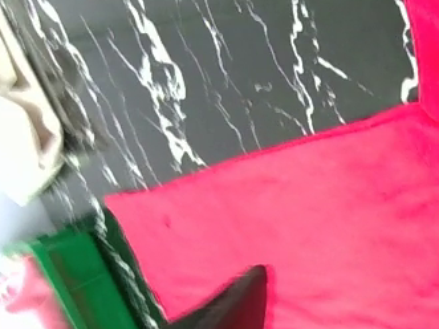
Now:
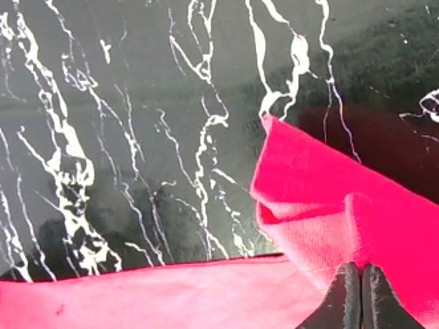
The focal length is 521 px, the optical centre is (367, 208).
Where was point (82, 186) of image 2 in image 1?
[177, 100]
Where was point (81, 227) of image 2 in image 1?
[185, 152]
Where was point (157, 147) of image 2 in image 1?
[243, 36]
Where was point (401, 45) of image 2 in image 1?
out of view
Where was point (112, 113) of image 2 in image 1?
out of view
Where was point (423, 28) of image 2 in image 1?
out of view
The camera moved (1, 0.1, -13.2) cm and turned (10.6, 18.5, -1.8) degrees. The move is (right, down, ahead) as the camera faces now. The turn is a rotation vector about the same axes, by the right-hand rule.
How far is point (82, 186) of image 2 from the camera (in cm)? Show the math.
Same point in image 1: (177, 100)
Lens distortion: small
Without the rotation = (177, 100) rotated by (-10.6, -18.5, 1.8) degrees = (-37, 178)
Parallax in x = -37 - 82 = -119 px
Pixels from centre = -37 - 367 = -404 px
Depth = (focal length × move right - pixels from centre × move ahead) / parallax = (521 × 1 - (-404) × (-13.2)) / (-119) = (521 - 5332.8) / (-119) = -4811.8 / (-119) = 40.4 cm
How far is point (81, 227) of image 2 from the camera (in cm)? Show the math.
Same point in image 1: (185, 152)
Lens distortion: small
Without the rotation = (185, 152) rotated by (-10.6, -18.5, 1.8) degrees = (-35, 238)
Parallax in x = -35 - 81 = -116 px
Pixels from centre = -35 - 367 = -402 px
Depth = (focal length × move right - pixels from centre × move ahead) / parallax = (521 × 1 - (-402) × (-13.2)) / (-116) = (521 - 5306.4) / (-116) = -4785.4 / (-116) = 41.3 cm
